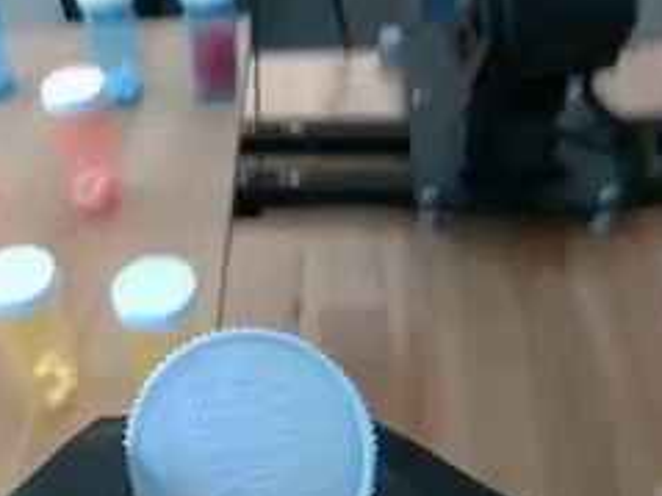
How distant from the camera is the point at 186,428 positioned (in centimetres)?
9.0

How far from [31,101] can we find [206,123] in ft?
0.305

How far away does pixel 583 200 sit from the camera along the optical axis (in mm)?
571

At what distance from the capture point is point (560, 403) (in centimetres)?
48.9

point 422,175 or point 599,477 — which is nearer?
point 599,477

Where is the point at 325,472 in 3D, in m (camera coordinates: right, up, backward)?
(-0.001, -0.023, -0.090)

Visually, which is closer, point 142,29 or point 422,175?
point 142,29

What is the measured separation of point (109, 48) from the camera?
41.7cm

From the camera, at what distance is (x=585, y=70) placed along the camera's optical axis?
0.540 m

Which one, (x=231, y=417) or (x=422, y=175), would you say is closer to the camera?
(x=231, y=417)

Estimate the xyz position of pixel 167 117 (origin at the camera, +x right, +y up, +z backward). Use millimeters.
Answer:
(-79, 62, -430)

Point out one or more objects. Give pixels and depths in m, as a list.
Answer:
- white cap [247, 461]: 0.090 m

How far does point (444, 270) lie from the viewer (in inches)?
22.00

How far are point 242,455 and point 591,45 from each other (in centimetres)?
47.9

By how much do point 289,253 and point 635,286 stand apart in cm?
20.0

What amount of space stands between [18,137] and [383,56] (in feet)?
1.139

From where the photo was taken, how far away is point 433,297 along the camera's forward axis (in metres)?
0.542

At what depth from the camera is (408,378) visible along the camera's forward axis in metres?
0.499
